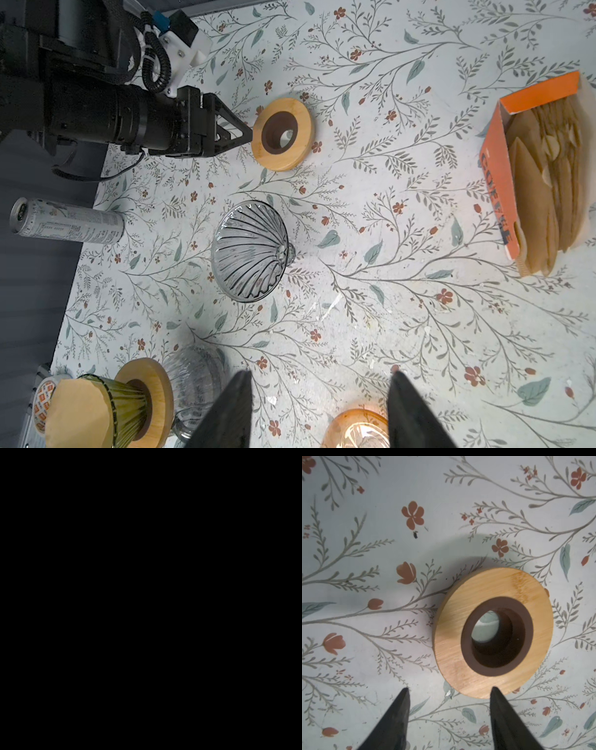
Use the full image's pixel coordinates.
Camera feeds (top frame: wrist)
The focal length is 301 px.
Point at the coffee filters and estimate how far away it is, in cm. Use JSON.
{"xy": [542, 186], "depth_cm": 23.0}
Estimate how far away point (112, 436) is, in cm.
28.4
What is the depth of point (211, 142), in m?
0.343
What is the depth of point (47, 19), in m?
0.231
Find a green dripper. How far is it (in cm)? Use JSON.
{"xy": [122, 402], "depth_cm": 30.5}
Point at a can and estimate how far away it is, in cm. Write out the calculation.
Position in the image: (68, 228)
Edges: (65, 240), (68, 205)
Apparent span = √((68 − 65)² + (240 − 205)²) = 35 px
Physical span ≈ 5.5 cm
Depth = focal length × physical span / apparent span = 301 × 5.5 / 35 = 47.3 cm
